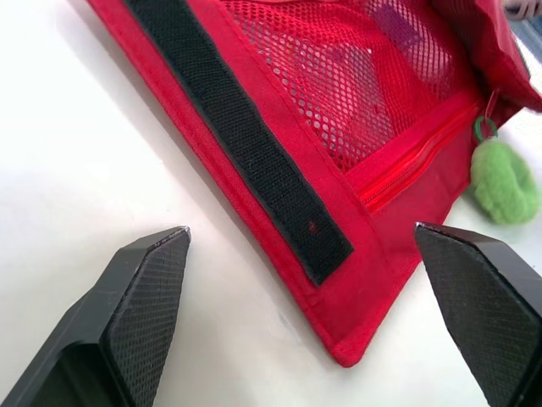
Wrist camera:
additional distance pixel x=443, y=43 beyond pixel x=32, y=247 - 14.4 centimeters
additional distance pixel x=478, y=127 beyond pixel x=483, y=314 - 14.8 centimeters
additional distance pixel x=509, y=81 beyond pixel x=141, y=57 - 11.9 centimeters
depth to pixel x=229, y=190 - 11.0 centimeters
pixel x=509, y=81 distance from pixel x=229, y=190 - 23.2 centimeters
